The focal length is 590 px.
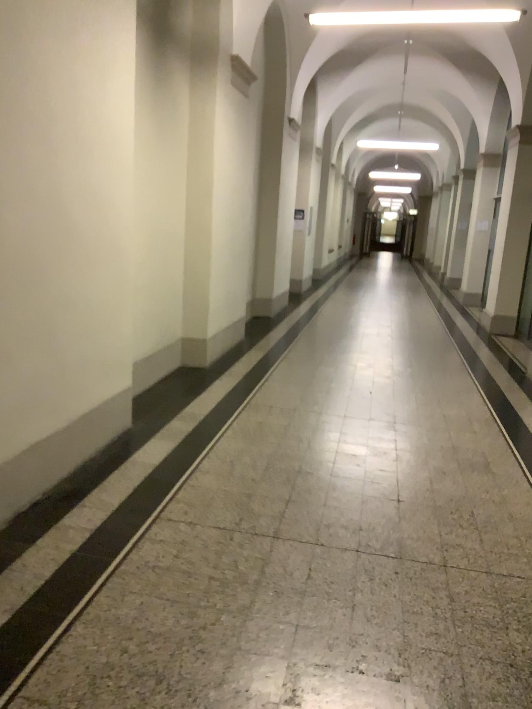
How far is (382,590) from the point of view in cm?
253

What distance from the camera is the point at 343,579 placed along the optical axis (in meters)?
2.59

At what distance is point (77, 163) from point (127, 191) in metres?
0.75

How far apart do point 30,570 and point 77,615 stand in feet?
1.23

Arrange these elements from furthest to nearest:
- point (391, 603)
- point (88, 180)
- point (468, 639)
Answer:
1. point (88, 180)
2. point (391, 603)
3. point (468, 639)

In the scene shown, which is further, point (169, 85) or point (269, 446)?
point (169, 85)

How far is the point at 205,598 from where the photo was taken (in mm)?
2395

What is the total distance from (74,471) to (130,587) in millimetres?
1191

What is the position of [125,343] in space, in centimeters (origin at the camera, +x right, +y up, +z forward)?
(-97, 2, 410)

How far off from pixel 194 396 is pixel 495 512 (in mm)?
2586

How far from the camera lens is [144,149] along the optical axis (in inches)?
182

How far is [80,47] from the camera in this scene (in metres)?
3.07

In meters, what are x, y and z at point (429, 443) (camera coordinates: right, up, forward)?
(1.19, -0.70, 4.28)

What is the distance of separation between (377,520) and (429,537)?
279 millimetres

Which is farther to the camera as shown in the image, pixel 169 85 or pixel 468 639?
pixel 169 85

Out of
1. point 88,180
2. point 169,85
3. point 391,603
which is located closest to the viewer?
point 391,603

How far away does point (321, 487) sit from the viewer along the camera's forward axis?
3.48 m

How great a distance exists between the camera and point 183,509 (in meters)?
3.11

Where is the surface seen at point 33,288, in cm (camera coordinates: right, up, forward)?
(-112, 28, 287)

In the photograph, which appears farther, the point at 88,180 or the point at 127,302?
the point at 127,302

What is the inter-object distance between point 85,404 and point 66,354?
0.43 meters

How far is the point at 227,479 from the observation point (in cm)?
352

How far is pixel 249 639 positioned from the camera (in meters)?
2.18
